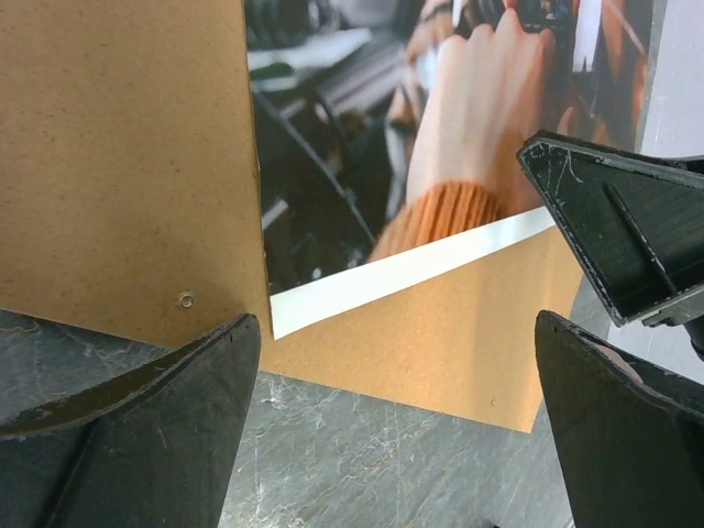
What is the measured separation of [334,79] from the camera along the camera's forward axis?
16.7cm

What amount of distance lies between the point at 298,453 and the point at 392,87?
15.1 centimetres

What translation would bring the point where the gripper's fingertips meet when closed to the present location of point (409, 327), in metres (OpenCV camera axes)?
(0.014, 0.011, 0.078)

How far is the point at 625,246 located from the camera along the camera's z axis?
0.576ft

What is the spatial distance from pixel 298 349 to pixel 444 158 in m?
0.110

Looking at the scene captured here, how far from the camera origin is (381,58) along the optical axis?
18.0 cm

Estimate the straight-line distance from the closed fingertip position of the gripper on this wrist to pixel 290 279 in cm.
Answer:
4.3

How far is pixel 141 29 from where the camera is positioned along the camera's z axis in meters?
0.123

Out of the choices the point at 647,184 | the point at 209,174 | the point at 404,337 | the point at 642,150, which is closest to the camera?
the point at 209,174

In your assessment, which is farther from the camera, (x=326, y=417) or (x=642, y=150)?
(x=642, y=150)

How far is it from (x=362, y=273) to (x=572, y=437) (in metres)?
0.105

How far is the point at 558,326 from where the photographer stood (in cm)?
12.3

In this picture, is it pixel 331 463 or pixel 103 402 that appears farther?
pixel 331 463

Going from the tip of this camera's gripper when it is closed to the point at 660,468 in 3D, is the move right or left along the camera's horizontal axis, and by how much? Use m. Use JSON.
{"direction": "right", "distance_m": 0.036}

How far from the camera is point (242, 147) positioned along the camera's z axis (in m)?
0.149

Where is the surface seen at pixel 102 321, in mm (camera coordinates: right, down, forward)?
(-64, 15, 131)

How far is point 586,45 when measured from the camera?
1.001ft

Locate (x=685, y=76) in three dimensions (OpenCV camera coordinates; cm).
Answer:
(33.9, -19.1, 44.7)

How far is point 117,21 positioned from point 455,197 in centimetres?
15.7

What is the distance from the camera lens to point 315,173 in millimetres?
169

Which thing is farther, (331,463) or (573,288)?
(573,288)

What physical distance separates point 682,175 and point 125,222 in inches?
7.18

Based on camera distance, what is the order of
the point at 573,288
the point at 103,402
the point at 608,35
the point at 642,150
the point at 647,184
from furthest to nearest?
the point at 642,150, the point at 573,288, the point at 608,35, the point at 647,184, the point at 103,402

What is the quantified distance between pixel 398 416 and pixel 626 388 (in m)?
0.167

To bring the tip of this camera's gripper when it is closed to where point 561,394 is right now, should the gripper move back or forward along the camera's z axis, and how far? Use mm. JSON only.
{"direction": "back", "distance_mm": 30}

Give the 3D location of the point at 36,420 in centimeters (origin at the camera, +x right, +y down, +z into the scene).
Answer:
(-4.8, 2.4, 7.8)

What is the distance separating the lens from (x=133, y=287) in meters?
0.135
